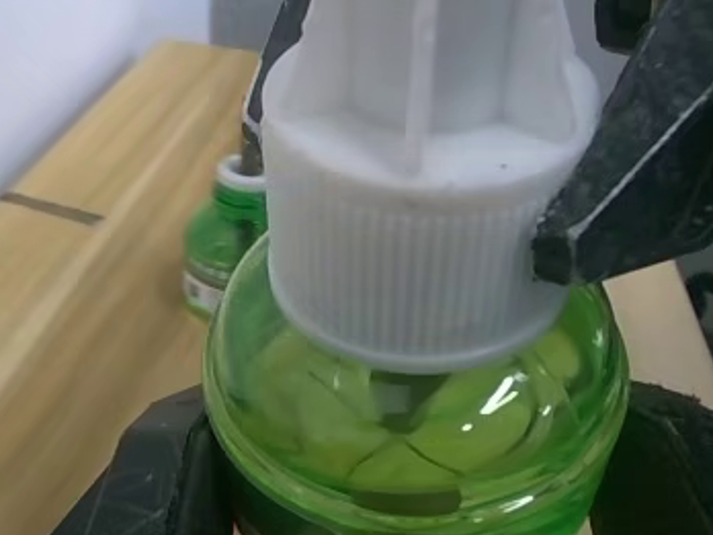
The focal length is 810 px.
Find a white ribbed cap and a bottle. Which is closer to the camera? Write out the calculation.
White ribbed cap: pixel (433, 101), depth ≈ 5.6 cm
Bottle: pixel (228, 222), depth ≈ 28.5 cm
Depths: 5.6 < 28.5
Closer: white ribbed cap
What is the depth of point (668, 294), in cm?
32.9
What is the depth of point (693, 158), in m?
0.07
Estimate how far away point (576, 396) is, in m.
0.07
